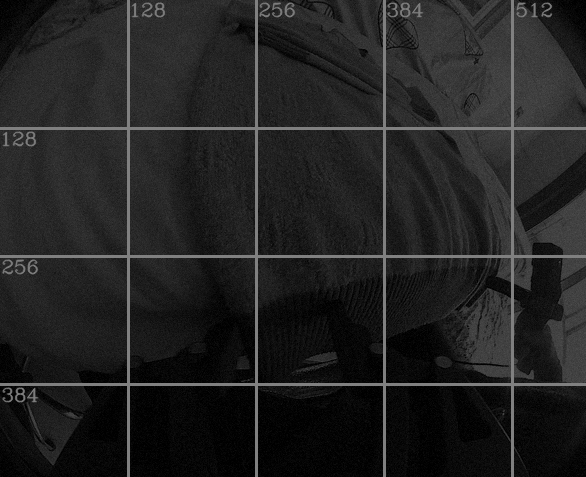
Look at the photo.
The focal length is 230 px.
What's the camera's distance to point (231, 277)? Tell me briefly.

Depth: 9.7 cm.

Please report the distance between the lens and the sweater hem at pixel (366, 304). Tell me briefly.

It's 13.4 cm away.

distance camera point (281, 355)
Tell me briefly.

That's 11.6 cm.

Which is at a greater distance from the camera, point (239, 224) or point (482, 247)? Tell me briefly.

Point (482, 247) is more distant.

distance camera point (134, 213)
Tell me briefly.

The camera is 8.2 cm from point (134, 213).

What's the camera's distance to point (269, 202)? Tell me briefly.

Around 11.0 cm.

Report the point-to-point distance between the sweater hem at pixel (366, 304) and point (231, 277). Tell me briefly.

About 8.6 cm.

